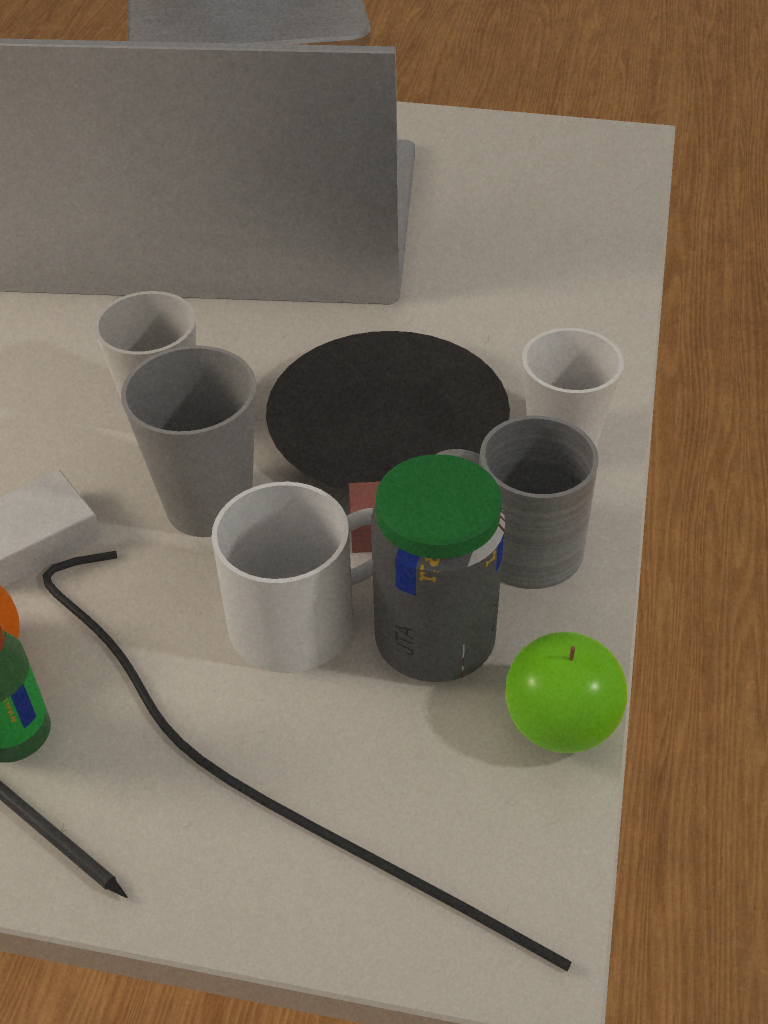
Q1. How far away does pixel (341, 493) sit from the point where this was shot?
[1] 85.0 centimeters [2] 41.0 centimeters [3] 19.7 centimeters
A1. [1] 85.0 centimeters

Q2. At what distance from the camera does the jar at (436, 566) appear?
[1] 372.2 centimeters [2] 65.9 centimeters [3] 117.3 centimeters [4] 209.0 centimeters
A2. [2] 65.9 centimeters

Q3. what's the real distance the cup at (201, 455) to the jar at (436, 566)
[1] 11.4 centimeters [2] 29.2 centimeters [3] 18.2 centimeters [4] 46.9 centimeters
A3. [3] 18.2 centimeters

